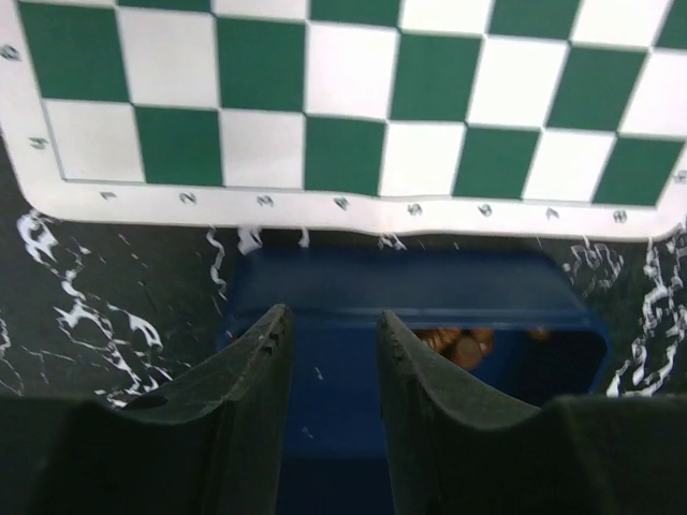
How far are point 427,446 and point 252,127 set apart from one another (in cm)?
17.4

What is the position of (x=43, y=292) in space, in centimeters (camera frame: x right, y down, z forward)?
(-16.3, 1.9, 24.8)

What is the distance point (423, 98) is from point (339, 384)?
0.184m

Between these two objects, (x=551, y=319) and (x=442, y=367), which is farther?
(x=551, y=319)

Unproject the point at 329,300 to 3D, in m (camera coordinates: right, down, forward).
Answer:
(-0.006, 0.019, 0.205)

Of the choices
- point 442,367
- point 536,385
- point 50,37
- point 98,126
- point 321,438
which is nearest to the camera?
point 442,367

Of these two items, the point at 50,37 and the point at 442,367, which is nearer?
the point at 442,367

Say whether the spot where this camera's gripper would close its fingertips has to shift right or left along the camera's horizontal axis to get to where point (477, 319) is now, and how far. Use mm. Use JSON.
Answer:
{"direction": "right", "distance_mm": 62}

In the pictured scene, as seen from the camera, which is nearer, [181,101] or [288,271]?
[181,101]

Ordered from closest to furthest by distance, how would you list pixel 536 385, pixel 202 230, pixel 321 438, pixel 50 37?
pixel 50 37
pixel 202 230
pixel 536 385
pixel 321 438

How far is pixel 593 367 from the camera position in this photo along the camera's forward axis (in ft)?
0.743

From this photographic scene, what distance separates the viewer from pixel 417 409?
0.073 m

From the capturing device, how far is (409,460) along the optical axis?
7.7 centimetres

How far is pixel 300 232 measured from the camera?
0.782 feet

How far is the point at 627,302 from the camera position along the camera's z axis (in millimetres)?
280

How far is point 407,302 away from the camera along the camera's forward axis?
20.8 cm

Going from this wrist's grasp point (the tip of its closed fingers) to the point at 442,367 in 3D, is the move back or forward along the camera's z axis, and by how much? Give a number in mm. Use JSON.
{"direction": "back", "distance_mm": 56}

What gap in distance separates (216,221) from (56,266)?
9.0 cm

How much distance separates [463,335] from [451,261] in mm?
52

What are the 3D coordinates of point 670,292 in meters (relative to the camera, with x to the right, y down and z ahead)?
(0.197, 0.021, 0.278)

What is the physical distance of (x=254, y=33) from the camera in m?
0.186

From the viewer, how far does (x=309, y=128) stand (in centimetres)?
20.8

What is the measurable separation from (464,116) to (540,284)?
0.292ft

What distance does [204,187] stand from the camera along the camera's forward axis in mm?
221

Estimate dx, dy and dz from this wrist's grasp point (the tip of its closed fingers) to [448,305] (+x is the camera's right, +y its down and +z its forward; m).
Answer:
(0.051, 0.002, 0.059)

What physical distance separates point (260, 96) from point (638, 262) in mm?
226

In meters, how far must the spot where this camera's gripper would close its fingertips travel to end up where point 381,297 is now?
0.064
